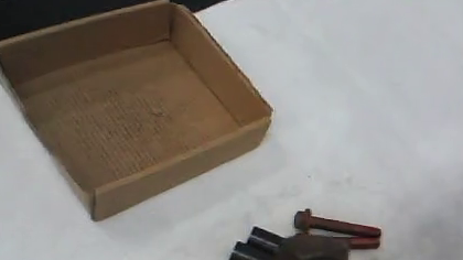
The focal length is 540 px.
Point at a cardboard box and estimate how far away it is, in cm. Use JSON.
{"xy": [129, 93], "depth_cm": 46.6}
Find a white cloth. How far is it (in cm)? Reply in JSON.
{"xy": [426, 74], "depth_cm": 59.9}
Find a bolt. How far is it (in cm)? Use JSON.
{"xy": [303, 221], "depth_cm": 42.8}
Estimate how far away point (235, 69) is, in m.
0.466
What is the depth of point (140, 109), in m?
0.459
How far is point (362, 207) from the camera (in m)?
0.470
